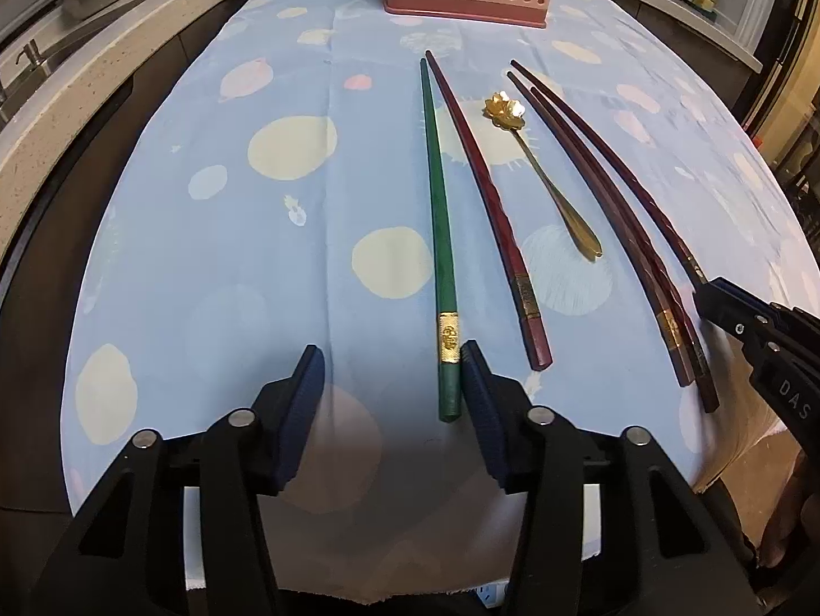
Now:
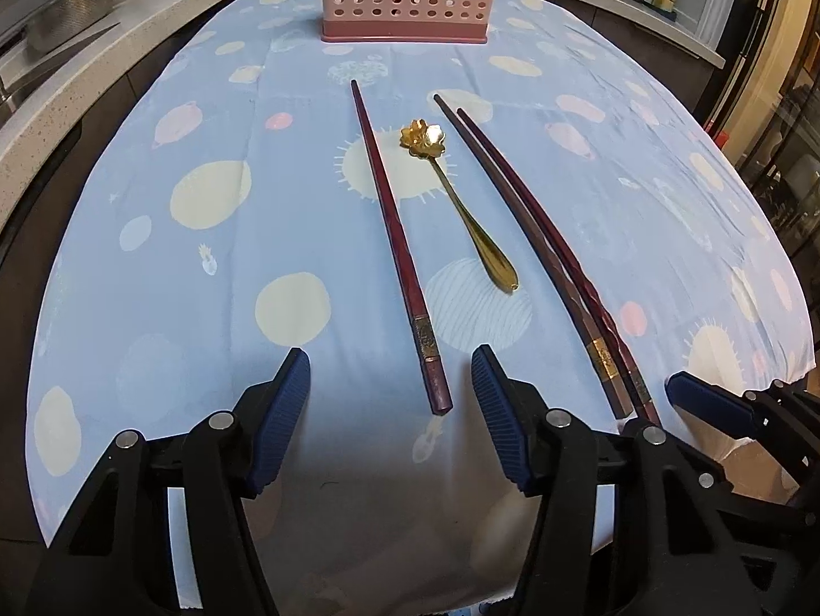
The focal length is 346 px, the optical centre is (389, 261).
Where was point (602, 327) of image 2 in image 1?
[670, 299]
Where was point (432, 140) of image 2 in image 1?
[513, 112]
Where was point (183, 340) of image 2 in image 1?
[268, 292]
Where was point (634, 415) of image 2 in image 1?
[694, 384]
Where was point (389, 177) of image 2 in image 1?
[478, 143]
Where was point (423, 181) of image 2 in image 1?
[508, 150]
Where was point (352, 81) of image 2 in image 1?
[427, 51]
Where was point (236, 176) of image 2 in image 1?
[320, 129]
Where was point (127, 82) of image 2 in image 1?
[179, 42]
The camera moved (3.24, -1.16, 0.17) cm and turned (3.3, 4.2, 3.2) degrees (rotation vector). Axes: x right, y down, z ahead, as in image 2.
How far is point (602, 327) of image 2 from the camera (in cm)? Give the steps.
Same point in image 1: (670, 299)
Lens distortion: too large to triangulate
Depth by eye ≈ 13.9 cm
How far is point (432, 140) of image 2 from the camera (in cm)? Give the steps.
Same point in image 1: (513, 112)
Lens distortion: too large to triangulate
Depth by eye ≈ 19.4 cm
